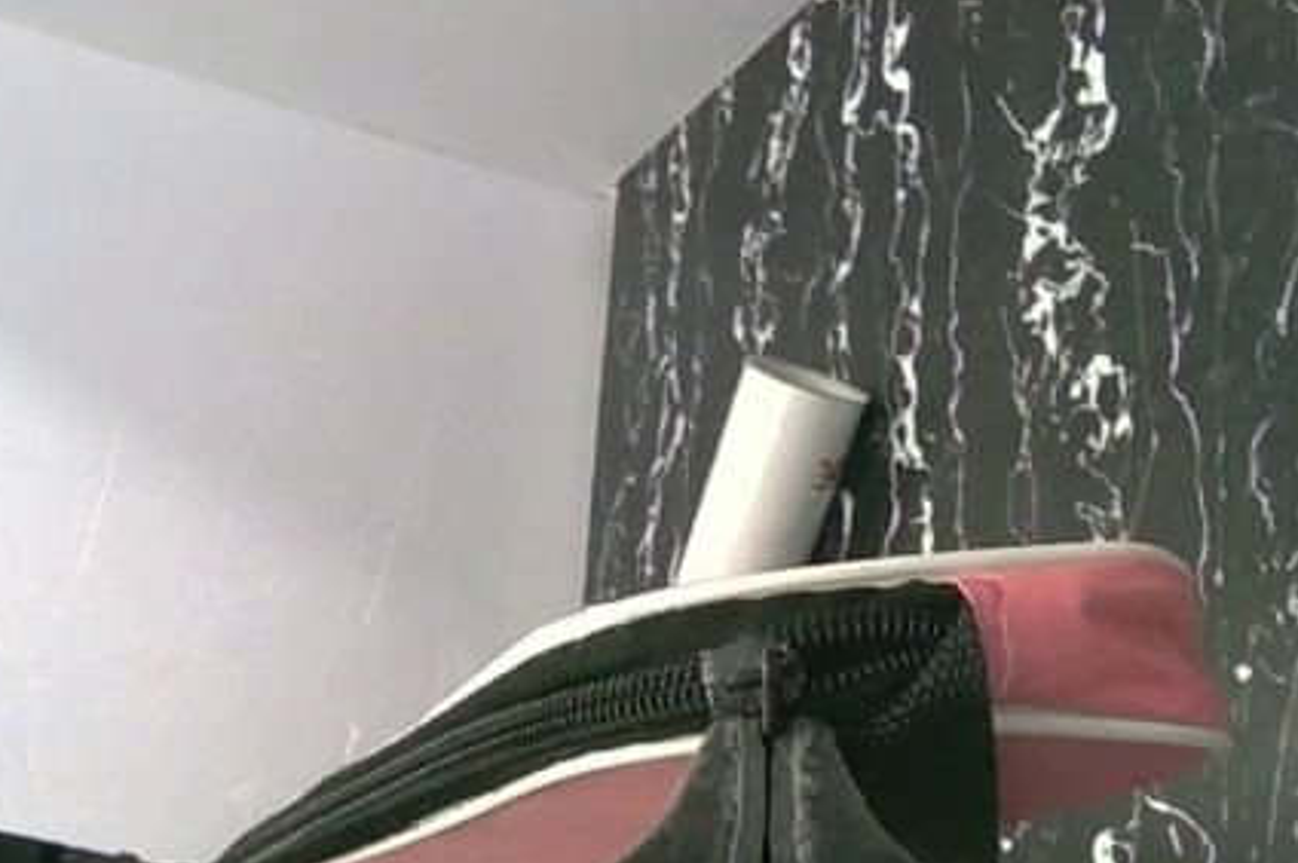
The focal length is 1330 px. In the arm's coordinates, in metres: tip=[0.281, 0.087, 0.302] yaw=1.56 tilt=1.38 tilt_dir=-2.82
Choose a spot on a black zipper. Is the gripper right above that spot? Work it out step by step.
Black zipper: at (837, 659)
Spot straight below the gripper: (1018, 771)
Error right in the picture: about 0.004 m
Error up in the picture: about 0.010 m
Picture right, in the arm's axes = (cos(yaw), sin(yaw)) = (cos(1.56), sin(1.56)) = (0.011, 1.000)
Picture up, in the arm's axes = (-sin(yaw), cos(yaw)) = (-1.000, 0.011)
Move = error right * picture right + error up * picture up = 0.004 * (0.011, 1.000) + 0.010 * (-1.000, 0.011) = (-0.010, 0.004) m
Target = tip + move = (0.281, 0.087) + (-0.010, 0.004) = (0.271, 0.091) m
Length of the move = sqrt((-0.010)^2 + 0.004^2) = 0.011 m
Lined up (within 0.02 m)? 0.011 < 0.02, so yes
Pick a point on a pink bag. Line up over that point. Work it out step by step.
Pink bag: at (1088, 610)
Spot straight below the gripper: (1018, 771)
Error right in the picture: about 0.010 m
Error up in the picture: about 0.020 m
Picture right, in the arm's axes = (cos(yaw), sin(yaw)) = (cos(1.56), sin(1.56)) = (0.011, 1.000)
Picture up, in the arm's axes = (-sin(yaw), cos(yaw)) = (-1.000, 0.011)
Move = error right * picture right + error up * picture up = 0.010 * (0.011, 1.000) + 0.020 * (-1.000, 0.011) = (-0.020, 0.010) m
Target = tip + move = (0.281, 0.087) + (-0.020, 0.010) = (0.261, 0.097) m
Length of the move = sqrt((-0.020)^2 + 0.010^2) = 0.022 m
Lined up before moving (within 0.02 m)? 0.022 >= 0.02, so no
